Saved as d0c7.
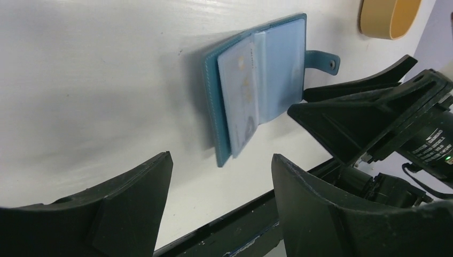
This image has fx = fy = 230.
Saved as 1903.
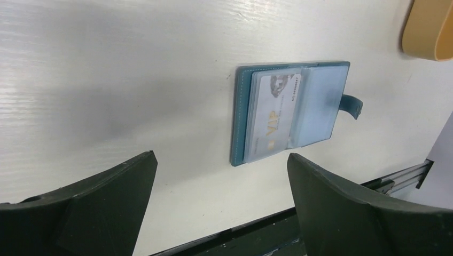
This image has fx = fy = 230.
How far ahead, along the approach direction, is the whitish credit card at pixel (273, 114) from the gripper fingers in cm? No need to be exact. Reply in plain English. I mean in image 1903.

For the fingertips to be even with the whitish credit card at pixel (273, 114), the arm must advance 8 centimetres.

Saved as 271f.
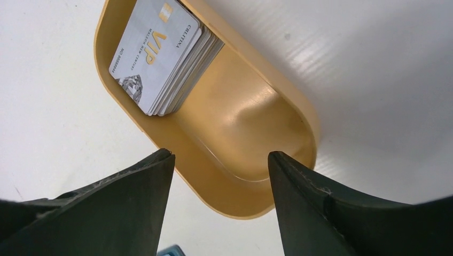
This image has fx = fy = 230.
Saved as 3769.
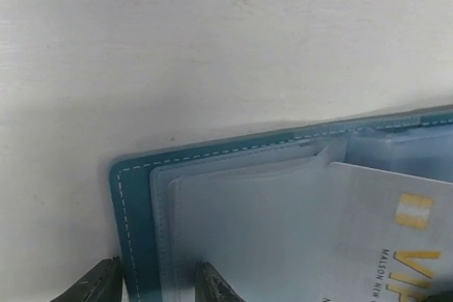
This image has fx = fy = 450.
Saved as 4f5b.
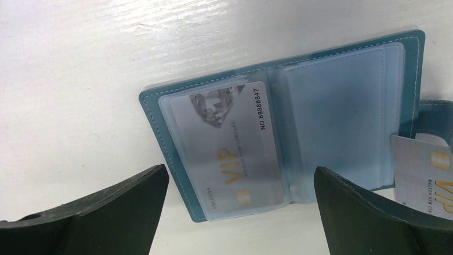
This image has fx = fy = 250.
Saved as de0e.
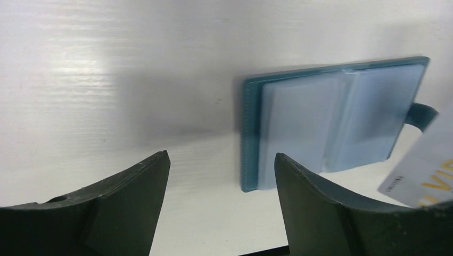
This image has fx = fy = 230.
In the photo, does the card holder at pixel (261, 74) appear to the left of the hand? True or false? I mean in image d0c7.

false

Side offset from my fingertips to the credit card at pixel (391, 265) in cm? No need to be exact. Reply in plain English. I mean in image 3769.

The left/right gap between the gripper fingers and the credit card at pixel (391, 265) measures 7 centimetres to the right.

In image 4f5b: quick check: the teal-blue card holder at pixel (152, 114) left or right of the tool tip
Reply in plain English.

Relative to my fingers, the teal-blue card holder at pixel (152, 114) is on my left.

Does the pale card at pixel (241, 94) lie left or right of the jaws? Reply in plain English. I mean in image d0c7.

To bring the tool in line with the pale card at pixel (241, 94), nudge it right.

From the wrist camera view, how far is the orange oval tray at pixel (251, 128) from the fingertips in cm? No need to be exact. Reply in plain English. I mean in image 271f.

The Euclidean distance from the gripper fingertips to the orange oval tray at pixel (251, 128) is 5 centimetres.

